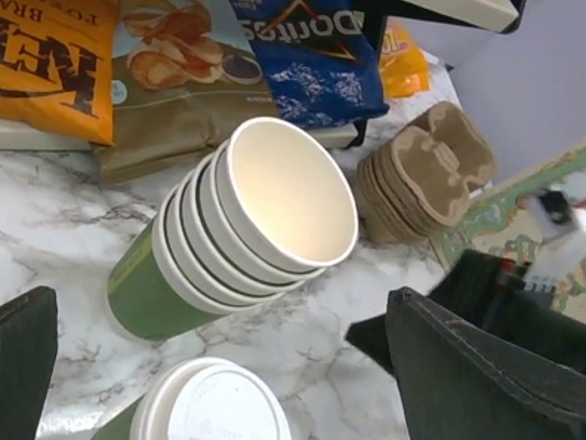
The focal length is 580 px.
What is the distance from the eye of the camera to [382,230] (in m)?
0.611

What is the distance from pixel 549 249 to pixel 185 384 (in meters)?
0.254

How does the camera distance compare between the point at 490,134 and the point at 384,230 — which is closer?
the point at 384,230

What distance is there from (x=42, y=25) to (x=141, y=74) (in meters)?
0.086

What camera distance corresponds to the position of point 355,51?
1.966ft

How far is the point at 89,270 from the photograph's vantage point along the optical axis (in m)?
0.401

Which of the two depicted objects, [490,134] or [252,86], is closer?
[252,86]

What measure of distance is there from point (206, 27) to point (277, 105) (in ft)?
0.325

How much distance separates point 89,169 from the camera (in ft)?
1.439

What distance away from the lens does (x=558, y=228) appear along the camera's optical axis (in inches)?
15.24

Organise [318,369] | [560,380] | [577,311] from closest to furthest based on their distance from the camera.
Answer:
1. [560,380]
2. [318,369]
3. [577,311]

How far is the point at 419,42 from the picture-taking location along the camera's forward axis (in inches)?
38.48

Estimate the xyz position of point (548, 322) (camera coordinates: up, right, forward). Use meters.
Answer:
(-0.065, 0.161, 0.377)

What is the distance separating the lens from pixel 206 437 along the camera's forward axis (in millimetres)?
270

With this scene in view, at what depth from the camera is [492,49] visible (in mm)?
1011

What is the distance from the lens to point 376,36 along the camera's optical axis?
65.0cm

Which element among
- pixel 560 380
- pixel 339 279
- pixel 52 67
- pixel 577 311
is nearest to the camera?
pixel 560 380

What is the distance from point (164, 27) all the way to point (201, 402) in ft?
1.063

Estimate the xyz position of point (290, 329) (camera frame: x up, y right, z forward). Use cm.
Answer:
(-9.5, -0.3, 50.2)

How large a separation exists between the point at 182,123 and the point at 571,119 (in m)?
0.673

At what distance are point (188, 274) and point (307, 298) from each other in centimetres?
23.4

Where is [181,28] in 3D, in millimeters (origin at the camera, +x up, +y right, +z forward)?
(160, -94, 482)

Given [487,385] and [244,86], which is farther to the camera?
[244,86]
